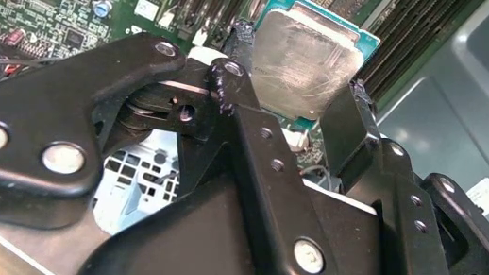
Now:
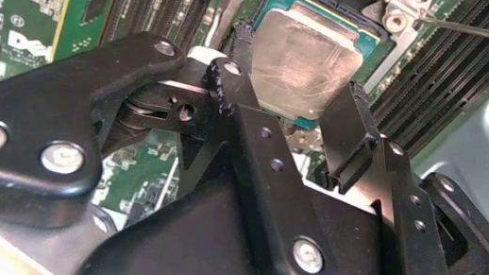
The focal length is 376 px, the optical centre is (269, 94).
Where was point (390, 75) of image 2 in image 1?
[388, 9]
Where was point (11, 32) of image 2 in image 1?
out of view
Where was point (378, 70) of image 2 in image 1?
[379, 5]
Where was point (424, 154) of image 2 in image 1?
[411, 73]
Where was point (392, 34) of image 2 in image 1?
out of view
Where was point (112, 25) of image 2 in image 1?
out of view
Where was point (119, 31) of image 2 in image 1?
out of view
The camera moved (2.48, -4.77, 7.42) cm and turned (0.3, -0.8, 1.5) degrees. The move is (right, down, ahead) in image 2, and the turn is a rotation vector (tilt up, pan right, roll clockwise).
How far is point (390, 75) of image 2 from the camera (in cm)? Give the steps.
Same point in image 1: (388, 9)
Lens distortion: small
With the camera's turn undone = (388, 9) rotated by (-0.3, 0.8, -1.5) degrees = (391, 8)
Shift in y = 8 - 75 = -67 px
Pixels from centre = 8 - 94 = -86 px
Depth = (focal length · move down - pixels from centre · move ahead) / shift = (376 · (-4.77) - (-86) · 7.42) / (-67) = (-1793.52 - (-638.12)) / (-67) = -1155.4 / (-67) = 17.2 cm
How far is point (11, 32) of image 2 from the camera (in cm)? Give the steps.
Same point in image 1: out of view, so can't triangulate
Depth ≈ 15.5 cm
